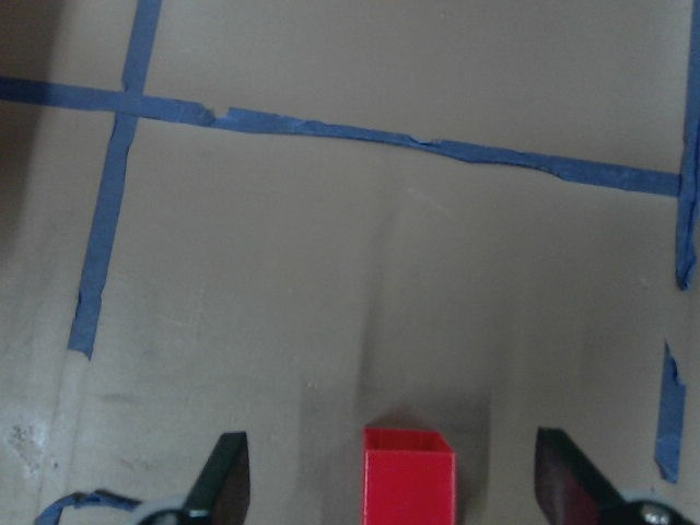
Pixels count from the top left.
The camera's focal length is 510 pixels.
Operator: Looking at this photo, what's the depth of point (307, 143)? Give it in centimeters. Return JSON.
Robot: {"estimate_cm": 21.3}
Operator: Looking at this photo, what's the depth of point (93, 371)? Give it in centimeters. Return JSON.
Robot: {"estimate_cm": 20.5}
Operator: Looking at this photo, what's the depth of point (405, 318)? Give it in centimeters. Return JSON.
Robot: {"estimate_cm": 20.8}
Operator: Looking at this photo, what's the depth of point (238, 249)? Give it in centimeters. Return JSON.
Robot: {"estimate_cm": 21.0}
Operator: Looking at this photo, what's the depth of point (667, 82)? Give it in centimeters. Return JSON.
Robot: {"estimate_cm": 21.7}
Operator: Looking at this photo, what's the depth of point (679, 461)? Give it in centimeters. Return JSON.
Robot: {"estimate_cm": 20.4}
